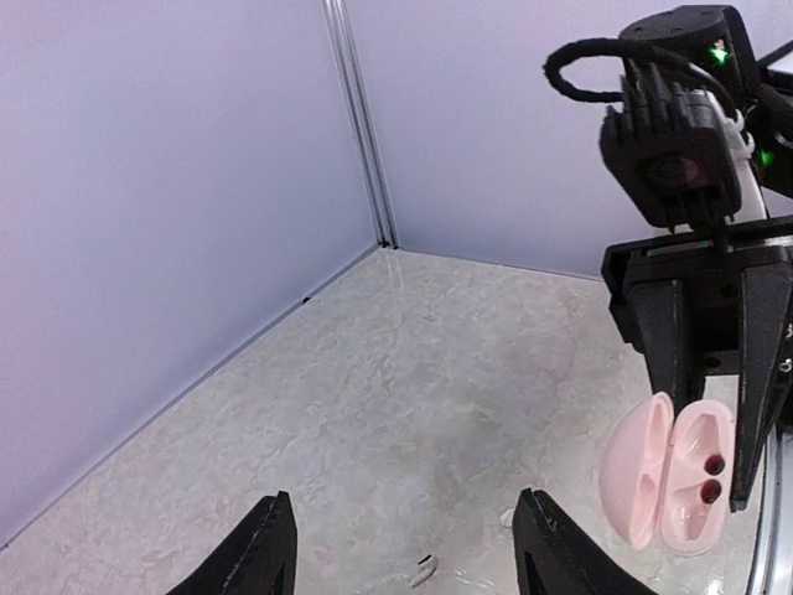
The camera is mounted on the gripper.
(1) To keep clear of the lid, which way should the gripper head, left or right, from the camera's view?
Solution: left
(2) Would a gripper nudging the lid straight to the image's closest side edge push it left or right?
Solution: right
